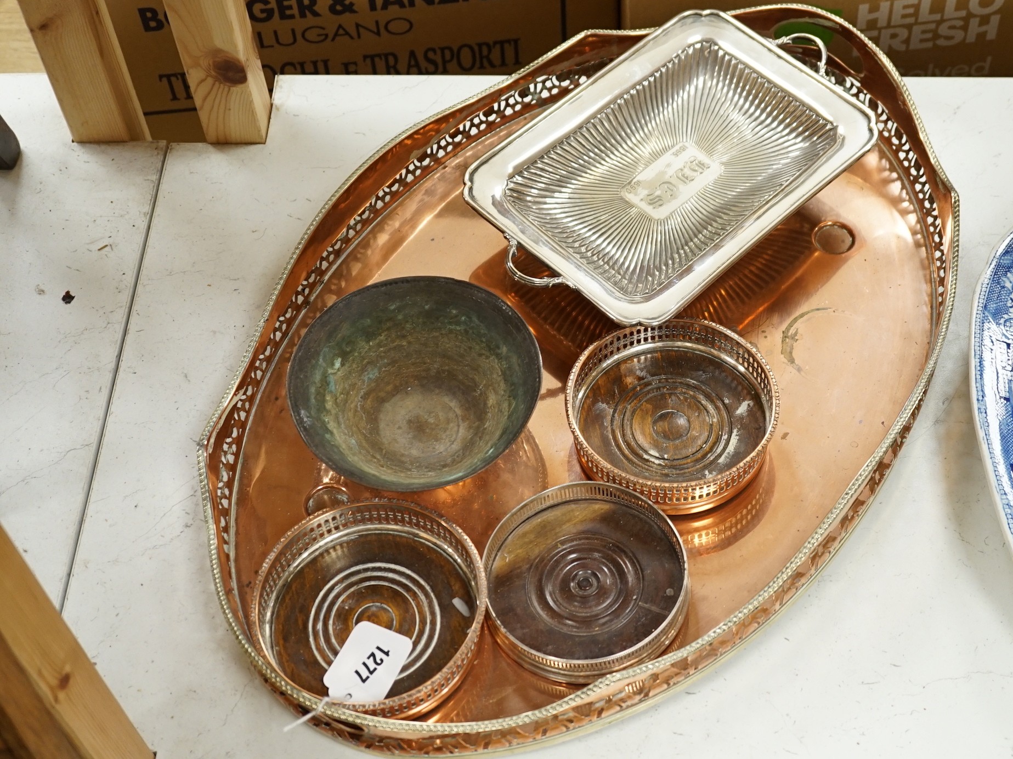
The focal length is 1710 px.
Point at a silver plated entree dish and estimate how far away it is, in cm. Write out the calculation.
Pixel: (667, 167)
Edge pixels: (508, 237), (838, 89)
Span in the image = √((838 - 508)² + (237 - 89)²) = 362 px
Physical span ≈ 24.6 cm
Distance from the camera = focal length × physical span / span in the image = 1710 × 24.6 / 362 = 116.2 cm
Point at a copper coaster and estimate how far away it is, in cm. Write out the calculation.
Pixel: (374, 591)
Edge pixels: (258, 591), (482, 605)
Span in the image = √((482 - 258)² + (605 - 591)²) = 224 px
Physical span ≈ 13.4 cm
Distance from the camera = focal length × physical span / span in the image = 1710 × 13.4 / 224 = 102.3 cm
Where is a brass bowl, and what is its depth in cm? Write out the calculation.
Pixel: (413, 382)
Edge pixels: (290, 407), (539, 358)
Span in the image = √((539 - 290)² + (407 - 358)²) = 254 px
Physical span ≈ 15.9 cm
Distance from the camera = focal length × physical span / span in the image = 1710 × 15.9 / 254 = 107.0 cm
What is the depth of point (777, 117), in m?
1.182
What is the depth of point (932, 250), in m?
1.155
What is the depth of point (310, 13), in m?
1.342
